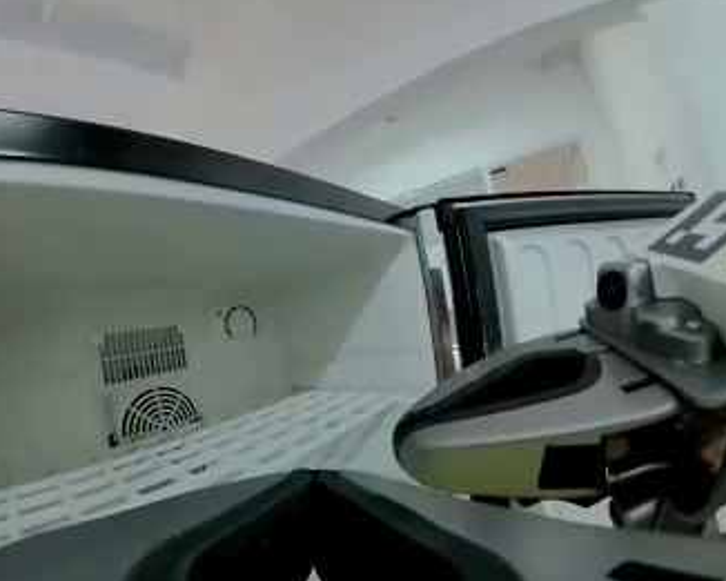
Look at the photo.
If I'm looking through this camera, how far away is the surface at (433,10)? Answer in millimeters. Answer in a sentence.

Measured from the camera, the surface at (433,10) is 1389 mm away.

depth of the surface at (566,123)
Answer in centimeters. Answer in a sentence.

The surface at (566,123) appears at a camera distance of 269.7 cm.

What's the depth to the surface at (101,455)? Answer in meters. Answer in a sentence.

The camera sees the surface at (101,455) at a depth of 0.224 m.

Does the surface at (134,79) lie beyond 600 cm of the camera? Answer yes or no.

no

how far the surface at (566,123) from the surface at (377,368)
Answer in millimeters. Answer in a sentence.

A straight line from the surface at (566,123) to the surface at (377,368) would be 3371 mm long.

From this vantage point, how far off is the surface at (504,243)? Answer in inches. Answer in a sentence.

Measured from the camera, the surface at (504,243) is 12.2 in away.

